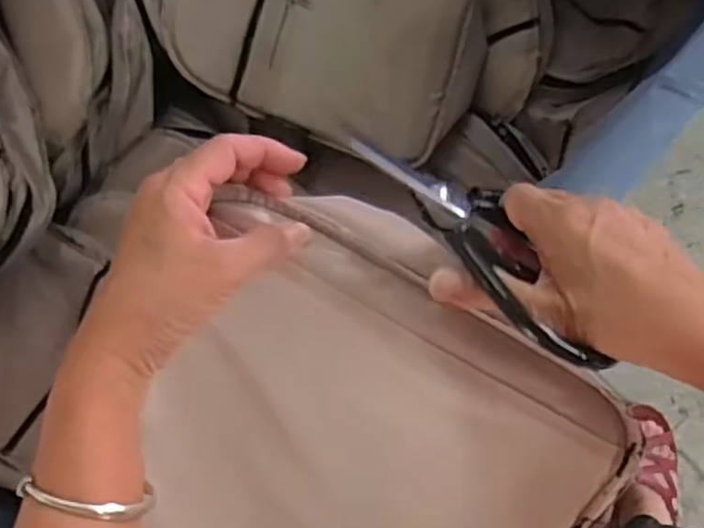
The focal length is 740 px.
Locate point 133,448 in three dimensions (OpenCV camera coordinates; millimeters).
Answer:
(-107, 91, 356)

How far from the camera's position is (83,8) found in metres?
0.918

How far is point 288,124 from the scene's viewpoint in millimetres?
988

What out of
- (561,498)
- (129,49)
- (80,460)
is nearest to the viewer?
(80,460)

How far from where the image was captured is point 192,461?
43.0 cm

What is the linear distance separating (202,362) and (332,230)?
106mm

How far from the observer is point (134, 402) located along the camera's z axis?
0.353 meters

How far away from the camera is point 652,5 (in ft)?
3.206

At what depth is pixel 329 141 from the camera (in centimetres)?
97.7

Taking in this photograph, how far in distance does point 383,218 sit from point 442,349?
82 millimetres

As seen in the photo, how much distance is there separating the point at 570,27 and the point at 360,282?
28.81 inches

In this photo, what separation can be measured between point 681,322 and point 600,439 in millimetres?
103

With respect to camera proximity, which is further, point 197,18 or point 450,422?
point 197,18

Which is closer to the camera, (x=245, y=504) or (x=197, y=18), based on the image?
(x=245, y=504)

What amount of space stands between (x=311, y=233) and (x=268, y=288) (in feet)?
0.126

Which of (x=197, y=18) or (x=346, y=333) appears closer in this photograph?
(x=346, y=333)

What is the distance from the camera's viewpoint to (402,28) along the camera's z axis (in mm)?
938

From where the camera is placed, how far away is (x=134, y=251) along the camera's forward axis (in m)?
0.358

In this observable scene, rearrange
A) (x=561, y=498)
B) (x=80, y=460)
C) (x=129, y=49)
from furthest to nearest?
(x=129, y=49) > (x=561, y=498) > (x=80, y=460)

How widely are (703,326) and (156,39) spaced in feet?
2.572

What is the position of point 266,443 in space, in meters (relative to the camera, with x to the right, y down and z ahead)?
(-0.051, 0.107, 0.433)

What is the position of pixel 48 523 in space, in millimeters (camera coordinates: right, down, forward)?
(-134, 115, 320)

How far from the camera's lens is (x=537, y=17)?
37.32 inches
